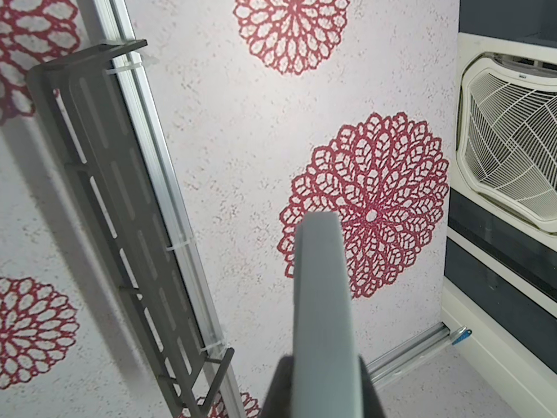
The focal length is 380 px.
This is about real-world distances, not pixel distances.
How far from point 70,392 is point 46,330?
0.395 feet

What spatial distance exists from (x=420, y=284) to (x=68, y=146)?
757 mm

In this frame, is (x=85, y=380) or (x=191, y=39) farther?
(x=85, y=380)

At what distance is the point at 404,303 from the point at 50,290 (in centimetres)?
68.5

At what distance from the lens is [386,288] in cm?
83.4

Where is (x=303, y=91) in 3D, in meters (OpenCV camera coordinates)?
(0.038, -0.167, 0.552)

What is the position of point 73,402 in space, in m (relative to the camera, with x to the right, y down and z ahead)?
(-0.308, 0.272, 0.662)

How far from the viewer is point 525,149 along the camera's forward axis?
1783 mm

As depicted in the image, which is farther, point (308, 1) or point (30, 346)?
point (30, 346)

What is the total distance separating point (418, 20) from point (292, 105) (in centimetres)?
24.7

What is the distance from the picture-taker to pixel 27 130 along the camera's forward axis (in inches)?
18.16

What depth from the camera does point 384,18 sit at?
542 millimetres

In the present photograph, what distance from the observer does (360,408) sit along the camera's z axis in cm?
7.0

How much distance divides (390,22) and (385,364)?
736mm

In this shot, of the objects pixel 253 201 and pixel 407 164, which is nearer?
pixel 253 201

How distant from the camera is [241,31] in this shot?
48.4cm

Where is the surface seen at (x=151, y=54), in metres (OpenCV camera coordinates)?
(-0.151, -0.178, 0.461)

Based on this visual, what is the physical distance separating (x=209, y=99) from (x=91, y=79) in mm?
158

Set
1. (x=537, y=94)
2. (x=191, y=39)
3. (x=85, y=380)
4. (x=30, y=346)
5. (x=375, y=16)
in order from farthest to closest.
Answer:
(x=537, y=94), (x=85, y=380), (x=30, y=346), (x=375, y=16), (x=191, y=39)

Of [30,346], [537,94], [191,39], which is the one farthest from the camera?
[537,94]

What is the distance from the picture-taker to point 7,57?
0.421 m

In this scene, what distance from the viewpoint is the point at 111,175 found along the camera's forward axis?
1.448ft

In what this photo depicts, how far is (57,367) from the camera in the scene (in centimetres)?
62.2
